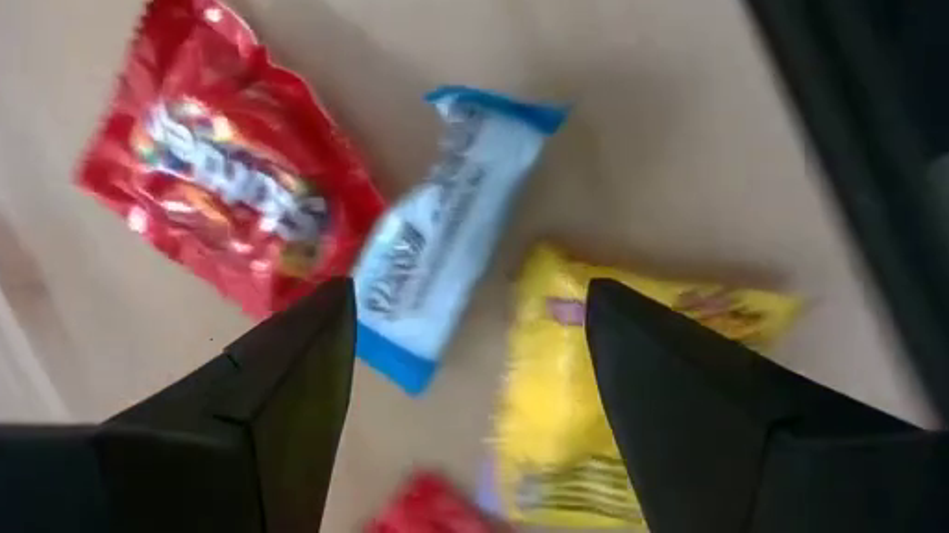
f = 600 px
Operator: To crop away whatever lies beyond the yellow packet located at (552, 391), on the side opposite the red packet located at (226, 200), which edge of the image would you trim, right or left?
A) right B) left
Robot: A
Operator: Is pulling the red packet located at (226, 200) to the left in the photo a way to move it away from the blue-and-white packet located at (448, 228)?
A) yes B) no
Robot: A
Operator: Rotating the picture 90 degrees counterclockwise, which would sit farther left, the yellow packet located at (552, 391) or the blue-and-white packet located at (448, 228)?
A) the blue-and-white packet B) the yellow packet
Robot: A
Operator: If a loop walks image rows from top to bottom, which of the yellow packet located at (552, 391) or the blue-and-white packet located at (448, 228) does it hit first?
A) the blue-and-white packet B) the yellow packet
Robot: A
